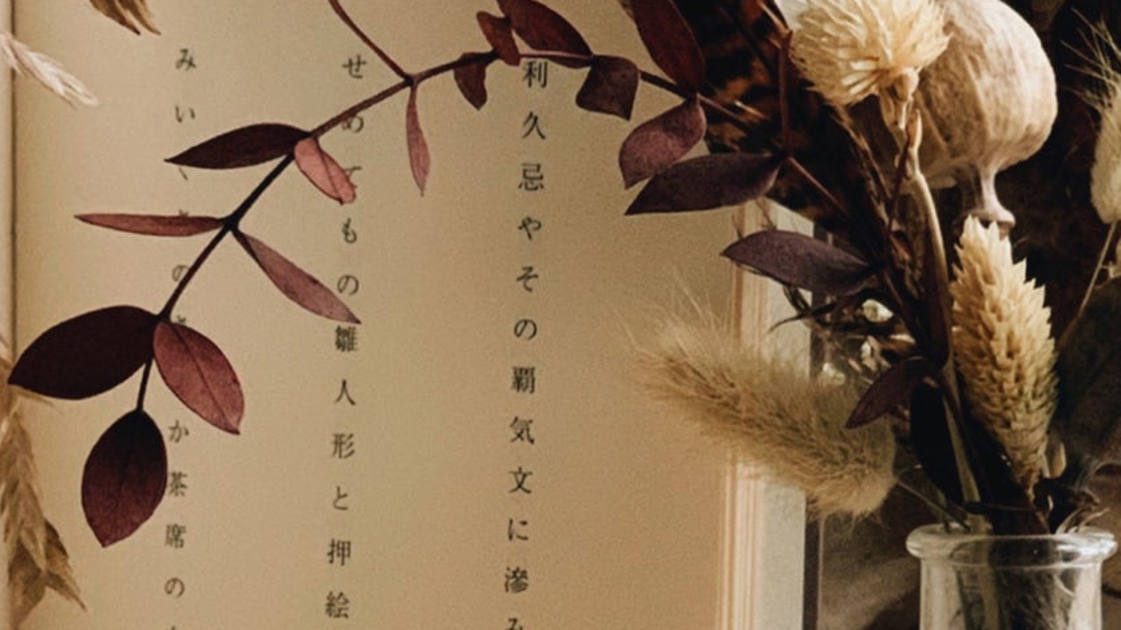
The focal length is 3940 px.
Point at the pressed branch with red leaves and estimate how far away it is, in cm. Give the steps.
Location: (514, 38)
Edges: (12, 377), (791, 84)
Size in the image = sqrt((791 - 12)^2 + (377 - 84)^2) = 832 px
Real size ≈ 13.0 cm
Depth = focal length * real size / size in the image = 3940 * 13.0 / 832 = 61.6 cm
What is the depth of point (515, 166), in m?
0.65
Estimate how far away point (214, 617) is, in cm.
67.6
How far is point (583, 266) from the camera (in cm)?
64.7
